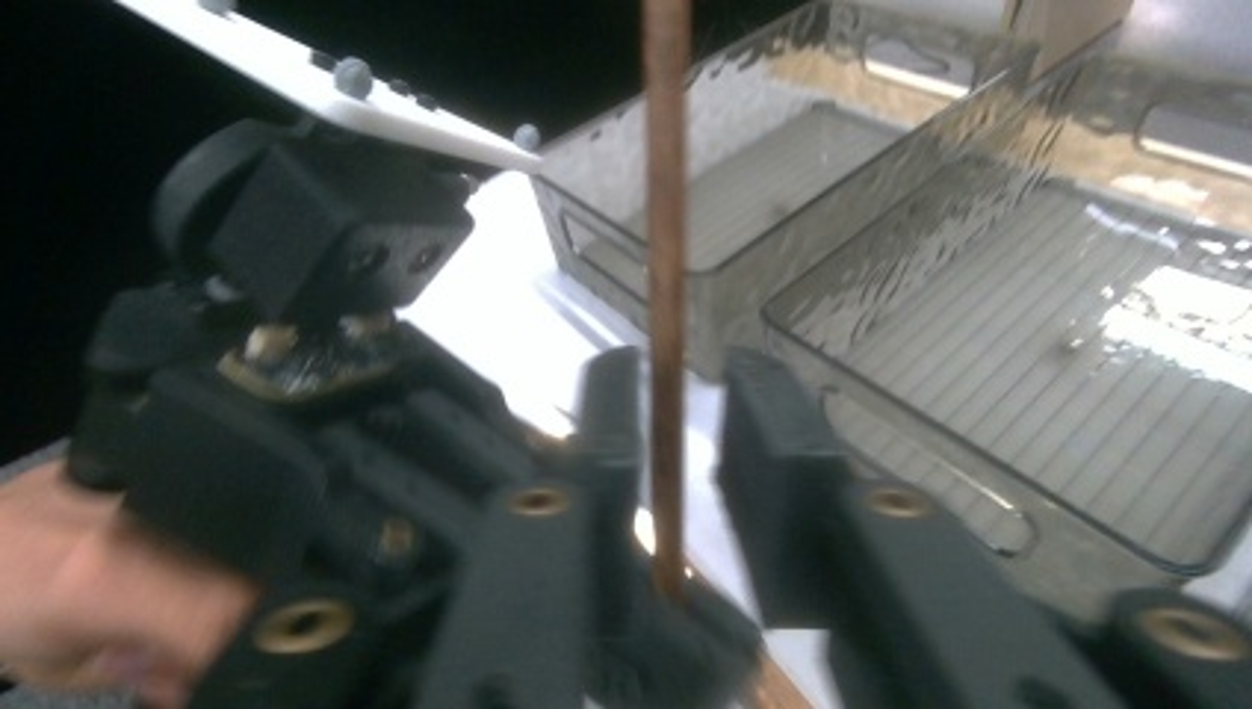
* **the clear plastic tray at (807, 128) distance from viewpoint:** 18.7 inches
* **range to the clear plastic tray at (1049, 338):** 12.2 inches
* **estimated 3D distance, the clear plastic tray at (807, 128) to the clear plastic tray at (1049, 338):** 9.4 inches
